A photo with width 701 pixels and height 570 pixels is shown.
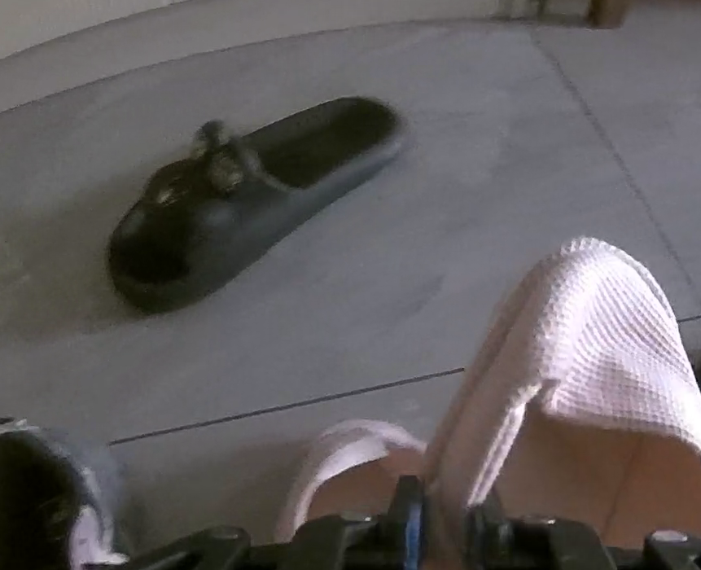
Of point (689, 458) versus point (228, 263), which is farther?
point (228, 263)

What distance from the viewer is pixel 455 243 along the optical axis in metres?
0.46

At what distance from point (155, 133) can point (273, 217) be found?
0.20 meters

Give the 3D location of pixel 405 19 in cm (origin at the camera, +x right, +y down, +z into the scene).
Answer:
(5.3, -30.1, 64.3)

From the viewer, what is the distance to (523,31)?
636 millimetres

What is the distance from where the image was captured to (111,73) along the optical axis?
62.2 cm

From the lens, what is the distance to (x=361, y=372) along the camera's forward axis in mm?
403

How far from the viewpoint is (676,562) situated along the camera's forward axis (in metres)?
0.07

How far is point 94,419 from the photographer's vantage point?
0.39 m

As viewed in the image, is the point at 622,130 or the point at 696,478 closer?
the point at 696,478

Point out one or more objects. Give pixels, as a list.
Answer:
- pink waffle slipper (590, 353)

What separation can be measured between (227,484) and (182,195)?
0.648 feet

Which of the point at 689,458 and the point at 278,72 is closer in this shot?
the point at 689,458

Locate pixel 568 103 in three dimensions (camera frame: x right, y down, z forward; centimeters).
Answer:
(21.0, -18.6, 55.9)

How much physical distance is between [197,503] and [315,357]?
12.6 centimetres

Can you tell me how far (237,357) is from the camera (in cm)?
41.4

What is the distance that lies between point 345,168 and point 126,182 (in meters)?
0.20

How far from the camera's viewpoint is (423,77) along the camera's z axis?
1.916 feet
